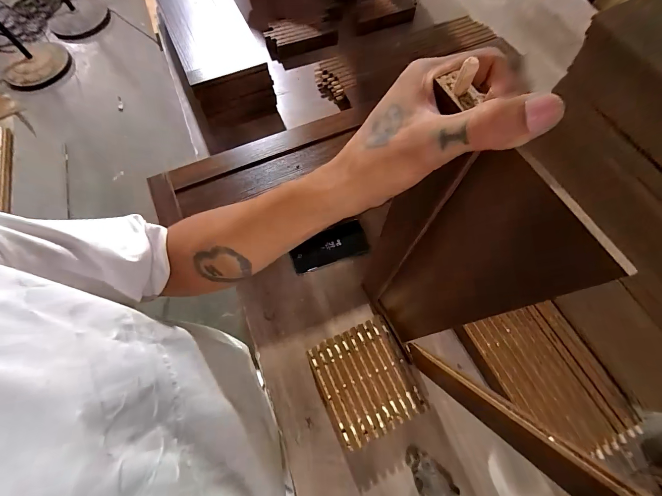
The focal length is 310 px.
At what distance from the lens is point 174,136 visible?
2.051 m

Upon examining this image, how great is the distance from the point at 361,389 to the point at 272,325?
0.671ft

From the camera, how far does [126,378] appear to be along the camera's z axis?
22.2 cm

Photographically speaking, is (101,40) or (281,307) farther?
(101,40)

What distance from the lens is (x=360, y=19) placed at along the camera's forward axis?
888 mm

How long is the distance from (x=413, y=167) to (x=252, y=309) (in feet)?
1.696

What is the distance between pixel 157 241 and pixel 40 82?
8.148ft

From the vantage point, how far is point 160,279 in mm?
319

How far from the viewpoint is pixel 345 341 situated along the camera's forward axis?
1.850ft

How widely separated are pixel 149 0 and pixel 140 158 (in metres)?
1.038

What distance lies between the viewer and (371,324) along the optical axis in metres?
0.578

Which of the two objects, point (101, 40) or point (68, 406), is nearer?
point (68, 406)

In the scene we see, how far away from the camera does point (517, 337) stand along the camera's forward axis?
1.826 feet

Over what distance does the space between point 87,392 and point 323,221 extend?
0.188 m

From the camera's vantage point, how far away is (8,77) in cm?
192.6

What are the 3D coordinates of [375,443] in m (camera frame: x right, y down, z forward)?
(0.076, 0.336, 0.532)

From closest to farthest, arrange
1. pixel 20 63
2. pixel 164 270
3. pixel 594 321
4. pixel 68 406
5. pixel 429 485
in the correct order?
pixel 68 406
pixel 164 270
pixel 429 485
pixel 594 321
pixel 20 63

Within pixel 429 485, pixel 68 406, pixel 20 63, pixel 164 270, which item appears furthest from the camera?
pixel 20 63

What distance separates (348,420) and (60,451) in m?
0.434

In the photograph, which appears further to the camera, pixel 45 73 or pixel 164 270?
pixel 45 73

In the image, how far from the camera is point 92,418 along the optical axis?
0.185 metres

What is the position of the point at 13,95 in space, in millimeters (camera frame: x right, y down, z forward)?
(-1903, -919, 1862)

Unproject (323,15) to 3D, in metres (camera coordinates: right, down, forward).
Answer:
(-0.022, -0.697, 0.929)
